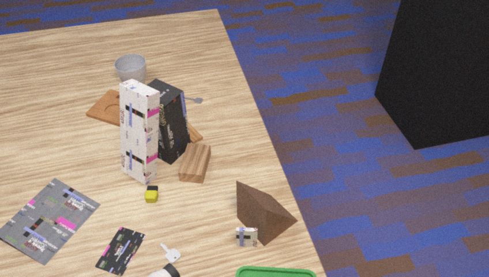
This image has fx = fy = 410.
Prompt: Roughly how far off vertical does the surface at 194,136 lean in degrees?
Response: ~90°

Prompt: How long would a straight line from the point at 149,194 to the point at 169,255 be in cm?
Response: ~13.4 centimeters

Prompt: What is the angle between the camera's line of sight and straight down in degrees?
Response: ~45°

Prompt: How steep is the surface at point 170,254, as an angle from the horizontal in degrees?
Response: ~1°

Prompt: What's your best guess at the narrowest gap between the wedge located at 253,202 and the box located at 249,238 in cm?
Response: ~0.7 centimeters

